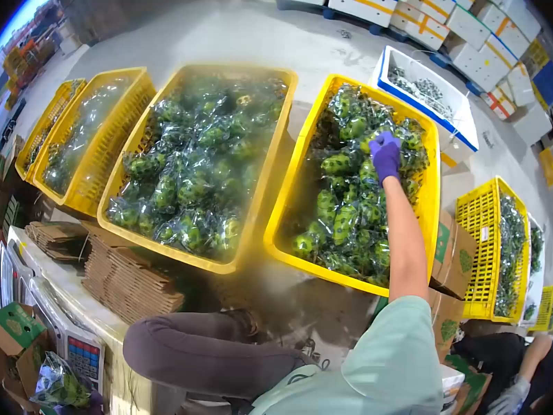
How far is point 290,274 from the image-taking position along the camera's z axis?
65.9 centimetres

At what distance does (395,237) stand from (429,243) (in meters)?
0.216

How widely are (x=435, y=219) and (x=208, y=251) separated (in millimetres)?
587

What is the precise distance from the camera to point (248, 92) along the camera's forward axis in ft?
1.990

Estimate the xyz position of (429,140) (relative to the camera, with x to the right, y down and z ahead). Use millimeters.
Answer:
(516, -228, 554)

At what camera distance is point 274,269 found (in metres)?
0.659

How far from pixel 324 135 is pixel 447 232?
1.839 feet

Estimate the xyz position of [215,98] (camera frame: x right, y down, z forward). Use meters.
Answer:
(-0.180, -0.323, 0.554)

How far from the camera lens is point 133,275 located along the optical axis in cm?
42.6

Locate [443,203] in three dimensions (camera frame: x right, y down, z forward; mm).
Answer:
(1151, -35, 1130)

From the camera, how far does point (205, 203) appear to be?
1.641 ft

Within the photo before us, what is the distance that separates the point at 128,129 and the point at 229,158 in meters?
0.466

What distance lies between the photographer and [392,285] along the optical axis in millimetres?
277

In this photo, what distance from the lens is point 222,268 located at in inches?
15.35

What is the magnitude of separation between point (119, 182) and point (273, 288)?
1.823ft

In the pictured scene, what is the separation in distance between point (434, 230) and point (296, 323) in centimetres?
51.4

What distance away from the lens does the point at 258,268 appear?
2.118ft

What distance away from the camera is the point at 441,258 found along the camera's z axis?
546mm
